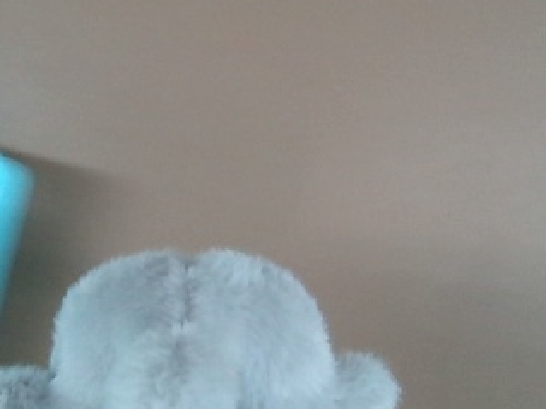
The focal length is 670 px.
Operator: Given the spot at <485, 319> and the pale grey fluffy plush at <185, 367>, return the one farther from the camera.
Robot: the spot at <485, 319>
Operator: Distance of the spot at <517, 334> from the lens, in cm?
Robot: 45.5 centimeters
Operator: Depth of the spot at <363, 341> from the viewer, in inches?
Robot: 17.4 inches
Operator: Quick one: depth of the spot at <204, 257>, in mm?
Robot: 169 millimeters
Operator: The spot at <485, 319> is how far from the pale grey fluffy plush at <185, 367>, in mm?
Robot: 358 millimeters
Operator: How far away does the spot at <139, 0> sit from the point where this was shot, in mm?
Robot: 414 millimeters
